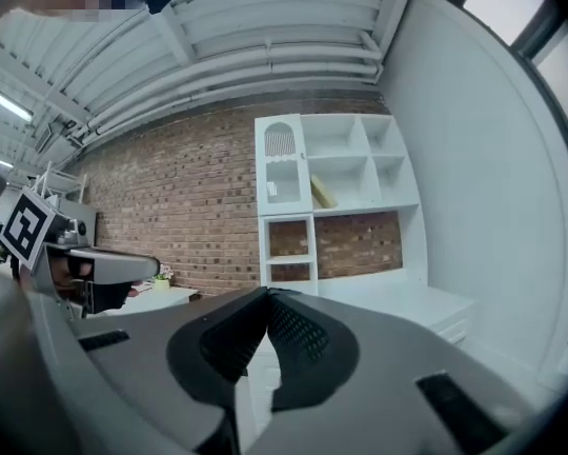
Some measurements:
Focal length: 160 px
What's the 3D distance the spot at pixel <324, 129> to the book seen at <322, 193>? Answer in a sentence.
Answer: The actual distance between the spot at pixel <324, 129> and the book seen at <322, 193> is close to 0.542 metres.
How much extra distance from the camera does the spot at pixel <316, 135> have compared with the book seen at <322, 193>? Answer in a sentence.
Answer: The depth gap between the book seen at <322, 193> and the farther spot at pixel <316, 135> is 0.206 metres.
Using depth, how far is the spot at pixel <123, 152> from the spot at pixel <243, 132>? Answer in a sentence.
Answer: The Euclidean distance from the spot at pixel <123, 152> to the spot at pixel <243, 132> measures 1.638 metres.
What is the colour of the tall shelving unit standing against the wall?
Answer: White
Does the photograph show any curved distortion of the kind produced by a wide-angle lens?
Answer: Yes, straight lines such as the ceiling pipes and the wall edges appear visibly curved.
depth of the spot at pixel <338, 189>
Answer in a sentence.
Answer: The estimated depth of the spot at pixel <338, 189> from the camera is 1.109 metres.
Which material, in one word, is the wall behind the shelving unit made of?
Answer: Brick
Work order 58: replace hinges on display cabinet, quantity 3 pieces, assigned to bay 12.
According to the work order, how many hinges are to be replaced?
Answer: The work order specifies that 3 pieces are to be replaced.
